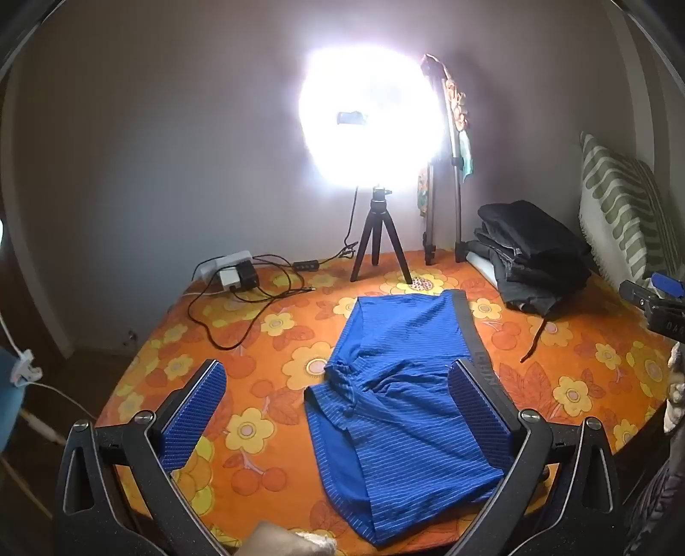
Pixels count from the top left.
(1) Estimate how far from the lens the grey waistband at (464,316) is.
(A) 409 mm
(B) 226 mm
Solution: (A)
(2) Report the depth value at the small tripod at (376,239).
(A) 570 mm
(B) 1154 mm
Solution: (A)
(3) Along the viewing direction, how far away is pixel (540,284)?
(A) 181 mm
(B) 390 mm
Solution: (B)
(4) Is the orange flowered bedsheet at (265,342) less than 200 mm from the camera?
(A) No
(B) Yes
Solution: (A)
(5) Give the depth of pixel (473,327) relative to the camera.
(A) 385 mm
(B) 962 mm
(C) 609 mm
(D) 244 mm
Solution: (A)
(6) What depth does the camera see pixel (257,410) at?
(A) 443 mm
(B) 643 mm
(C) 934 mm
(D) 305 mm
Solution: (D)
